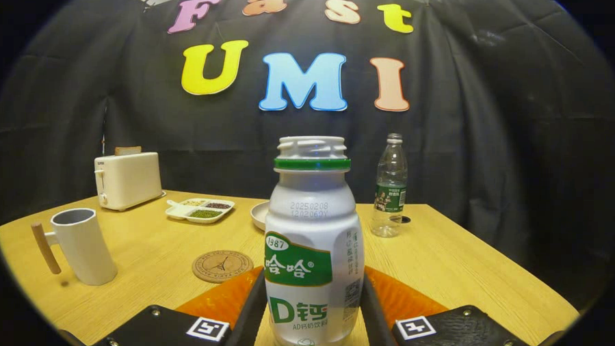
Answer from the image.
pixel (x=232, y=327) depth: 69 mm.
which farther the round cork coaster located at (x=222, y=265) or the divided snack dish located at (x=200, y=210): The divided snack dish.
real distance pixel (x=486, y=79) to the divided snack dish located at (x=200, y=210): 1156 mm.
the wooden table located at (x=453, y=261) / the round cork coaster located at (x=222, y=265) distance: 365 mm.
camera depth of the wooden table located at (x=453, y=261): 286 mm.
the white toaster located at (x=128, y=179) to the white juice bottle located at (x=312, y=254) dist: 699 mm.
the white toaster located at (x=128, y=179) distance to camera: 524 mm.
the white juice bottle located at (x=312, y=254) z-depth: 95 mm.
